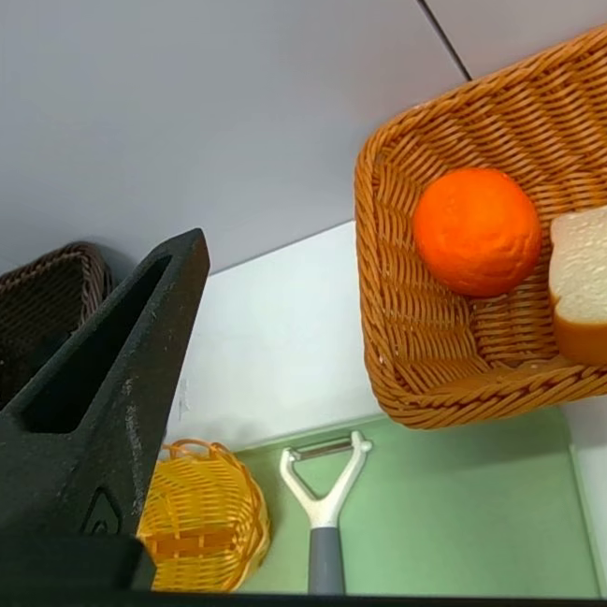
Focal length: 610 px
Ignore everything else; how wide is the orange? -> 6.9 cm
